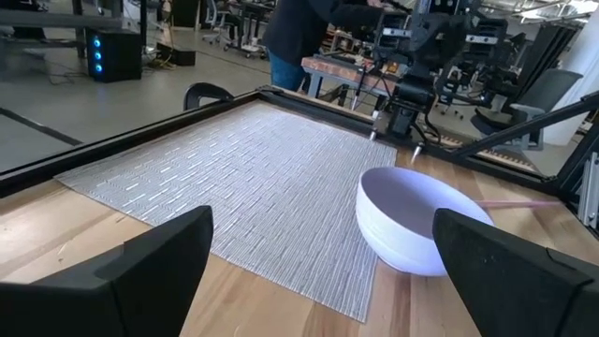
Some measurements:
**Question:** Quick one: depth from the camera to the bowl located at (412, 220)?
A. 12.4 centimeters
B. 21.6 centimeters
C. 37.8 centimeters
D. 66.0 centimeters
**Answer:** C. 37.8 centimeters

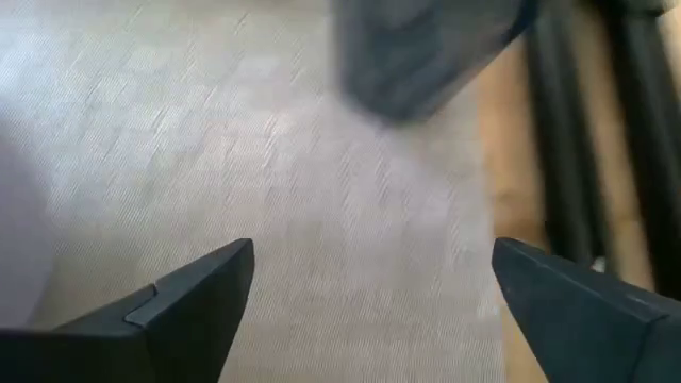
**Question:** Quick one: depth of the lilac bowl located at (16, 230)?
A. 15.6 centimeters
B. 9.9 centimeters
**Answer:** A. 15.6 centimeters

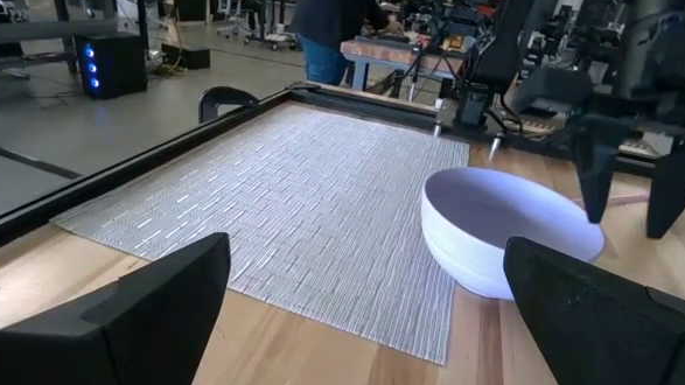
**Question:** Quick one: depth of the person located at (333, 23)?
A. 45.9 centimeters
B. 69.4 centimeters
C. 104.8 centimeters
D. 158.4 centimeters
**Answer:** D. 158.4 centimeters

